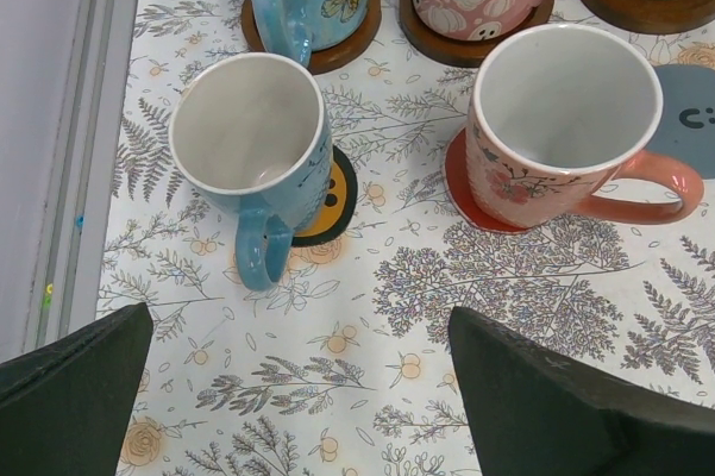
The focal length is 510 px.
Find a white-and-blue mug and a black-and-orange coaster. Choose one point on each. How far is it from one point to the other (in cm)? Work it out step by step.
White-and-blue mug: at (251, 146), depth ≈ 33.9 cm
Black-and-orange coaster: at (332, 221), depth ≈ 34.6 cm
Offset across the image ≈ 7.3 cm
Depth offset = 34.6 - 33.9 = 0.7 cm
Straight-line distance = √(offset across the image² + depth offset²) = √(7.3² + 0.7²) = 7.3 cm
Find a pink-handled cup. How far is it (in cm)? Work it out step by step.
Location: (566, 100)
Opposite edges: (580, 26), (585, 215)
Span in pixels = √((585 - 580)² + (215 - 26)²) = 189 px
Physical span ≈ 10.4 cm
Distance from the camera = focal length × physical span / span in pixels = 510 × 10.4 / 189 = 28.1 cm
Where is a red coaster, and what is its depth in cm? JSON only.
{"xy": [455, 168], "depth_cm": 34.3}
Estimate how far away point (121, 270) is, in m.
0.364
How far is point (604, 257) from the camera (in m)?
0.310
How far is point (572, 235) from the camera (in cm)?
31.7
